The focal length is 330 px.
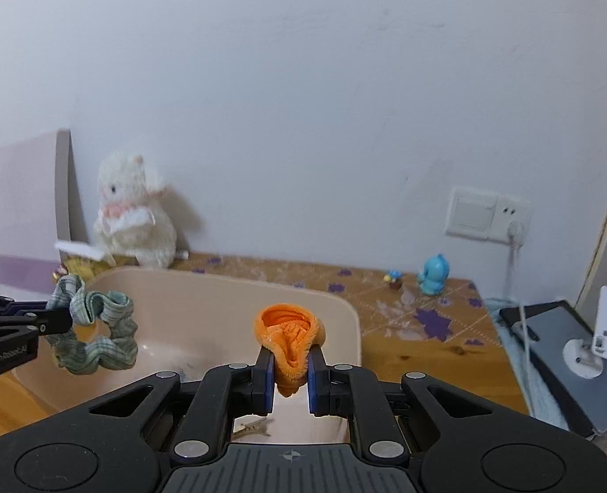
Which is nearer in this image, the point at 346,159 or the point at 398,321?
the point at 398,321

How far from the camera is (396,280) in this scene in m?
0.549

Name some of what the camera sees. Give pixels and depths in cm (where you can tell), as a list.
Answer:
- bin (347, 320): 29.6 cm
- hair clip (251, 429): 28.5 cm
- small blue figurine (434, 273): 51.9 cm
- wooden table (426, 364)

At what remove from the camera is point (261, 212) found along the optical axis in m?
0.602

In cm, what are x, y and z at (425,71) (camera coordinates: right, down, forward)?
(19.8, -28.9, 45.9)

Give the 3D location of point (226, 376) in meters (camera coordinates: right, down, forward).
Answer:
(-0.022, 0.037, 0.088)

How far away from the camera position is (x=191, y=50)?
19.16 inches

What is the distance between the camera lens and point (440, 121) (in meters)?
0.490

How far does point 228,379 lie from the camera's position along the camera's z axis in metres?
0.086

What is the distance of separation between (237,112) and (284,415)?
0.472 metres

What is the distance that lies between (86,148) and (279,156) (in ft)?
1.415

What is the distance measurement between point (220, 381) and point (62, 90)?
0.781 meters

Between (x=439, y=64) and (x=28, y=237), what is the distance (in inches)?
36.24

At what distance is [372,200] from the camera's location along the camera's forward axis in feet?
1.850

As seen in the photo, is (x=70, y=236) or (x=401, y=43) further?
(x=70, y=236)

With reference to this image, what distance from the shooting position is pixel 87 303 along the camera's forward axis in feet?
0.632

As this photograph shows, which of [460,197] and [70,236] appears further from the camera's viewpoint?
[70,236]

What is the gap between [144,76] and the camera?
0.512 m
